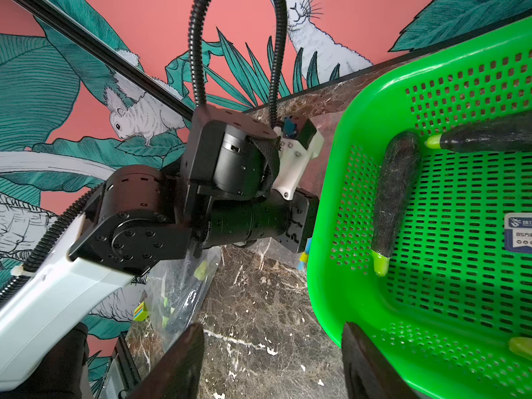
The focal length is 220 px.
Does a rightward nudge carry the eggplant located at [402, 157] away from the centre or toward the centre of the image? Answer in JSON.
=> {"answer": "away from the centre"}
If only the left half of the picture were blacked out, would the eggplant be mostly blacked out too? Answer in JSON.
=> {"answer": "no"}
